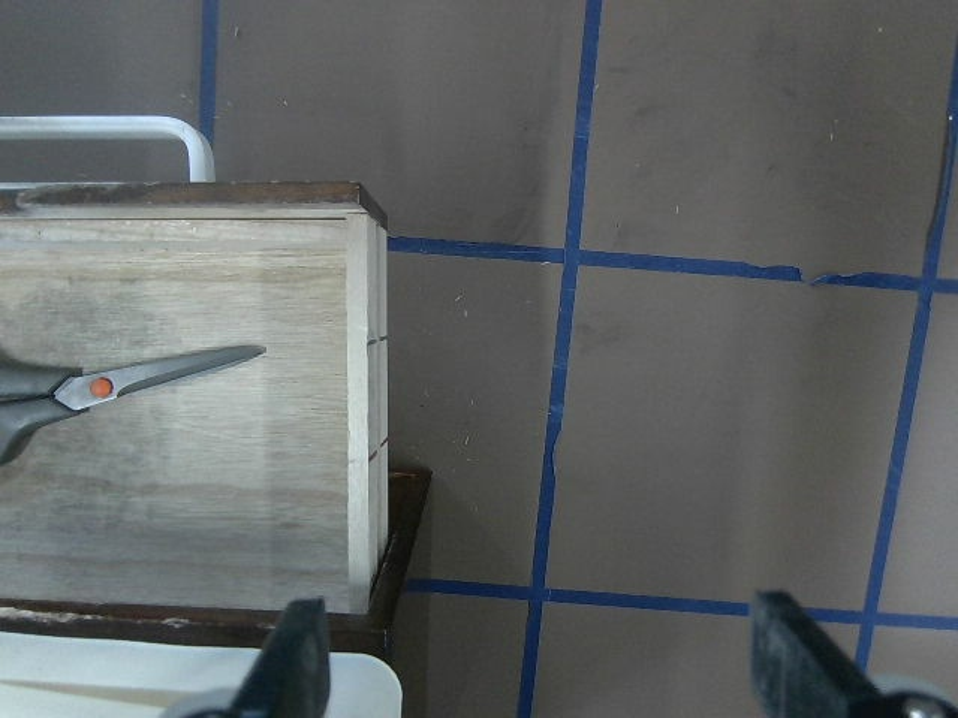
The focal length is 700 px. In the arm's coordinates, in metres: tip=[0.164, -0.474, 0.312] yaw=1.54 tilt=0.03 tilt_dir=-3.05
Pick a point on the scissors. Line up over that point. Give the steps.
Scissors: at (38, 395)
Going straight down, the gripper lands at: (505, 409)
Gap right in the picture ≈ -0.234 m
Gap up in the picture ≈ 0.032 m
Picture right, in the arm's axes = (cos(yaw), sin(yaw)) = (cos(1.54), sin(1.54)) = (0.031, 1.000)
Picture up, in the arm's axes = (-sin(yaw), cos(yaw)) = (-1.000, 0.031)
Move = gap right × picture right + gap up × picture up = -0.234 × (0.031, 1.000) + 0.032 × (-1.000, 0.031) = (-0.039, -0.233) m
Goal = tip + move = (0.164, -0.474) + (-0.039, -0.233) = (0.125, -0.707) m
Length of the move = √((-0.039)² + (-0.233)²) = 0.236 m
Lined up to begin with (within 0.02 m)? 0.236 ≥ 0.02, so no
